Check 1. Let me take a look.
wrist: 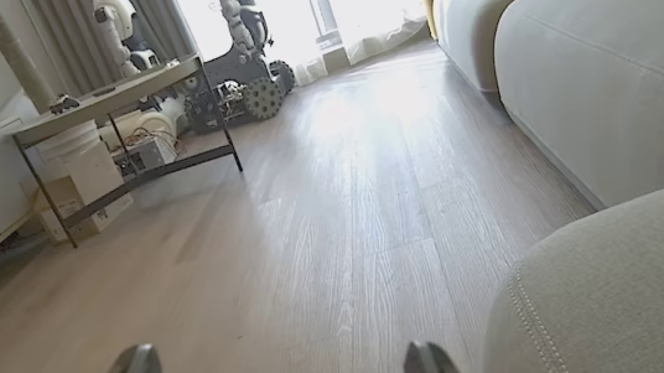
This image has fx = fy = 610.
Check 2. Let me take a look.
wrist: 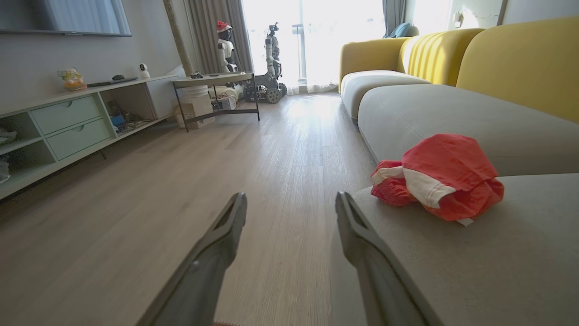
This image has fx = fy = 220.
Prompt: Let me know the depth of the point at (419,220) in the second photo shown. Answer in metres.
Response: 0.33 m

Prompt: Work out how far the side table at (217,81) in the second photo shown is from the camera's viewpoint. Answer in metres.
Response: 2.08 m

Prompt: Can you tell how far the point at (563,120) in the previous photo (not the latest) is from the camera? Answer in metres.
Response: 1.14 m

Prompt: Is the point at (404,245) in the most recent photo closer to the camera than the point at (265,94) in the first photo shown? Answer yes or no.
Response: yes

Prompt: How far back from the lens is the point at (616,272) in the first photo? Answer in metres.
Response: 0.40 m

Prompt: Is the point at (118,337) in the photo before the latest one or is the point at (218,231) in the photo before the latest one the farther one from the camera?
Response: the point at (218,231) in the photo before the latest one

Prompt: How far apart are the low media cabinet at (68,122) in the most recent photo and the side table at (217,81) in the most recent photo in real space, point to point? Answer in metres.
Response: 1.13 m

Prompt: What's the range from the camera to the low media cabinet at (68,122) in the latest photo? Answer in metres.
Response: 1.37 m

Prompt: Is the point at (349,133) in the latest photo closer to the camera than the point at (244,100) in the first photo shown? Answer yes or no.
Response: yes

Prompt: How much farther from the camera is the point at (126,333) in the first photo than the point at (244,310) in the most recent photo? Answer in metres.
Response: 0.84 m

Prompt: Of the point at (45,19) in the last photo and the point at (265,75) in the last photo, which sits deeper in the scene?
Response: the point at (265,75) in the last photo

